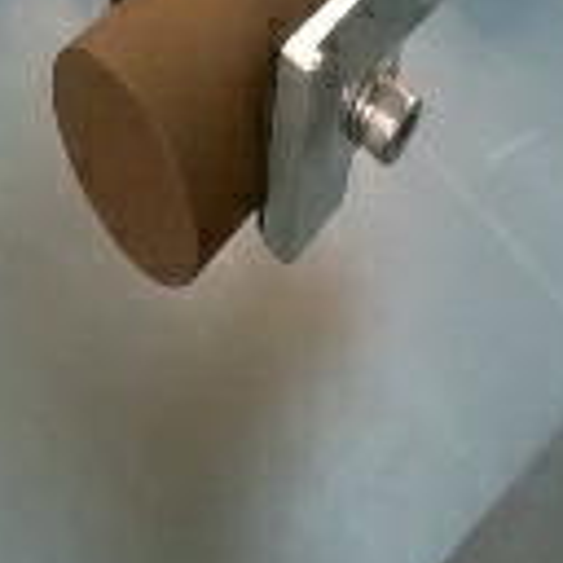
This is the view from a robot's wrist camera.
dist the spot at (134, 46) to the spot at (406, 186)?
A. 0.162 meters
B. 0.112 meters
A.
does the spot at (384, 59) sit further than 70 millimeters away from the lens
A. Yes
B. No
A.
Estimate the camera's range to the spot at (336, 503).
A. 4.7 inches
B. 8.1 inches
B.
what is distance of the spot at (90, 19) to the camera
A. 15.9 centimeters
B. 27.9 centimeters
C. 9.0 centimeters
B.
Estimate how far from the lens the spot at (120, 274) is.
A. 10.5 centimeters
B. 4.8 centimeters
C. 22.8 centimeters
C.
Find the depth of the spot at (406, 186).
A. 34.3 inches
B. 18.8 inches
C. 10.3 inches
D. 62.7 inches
C.
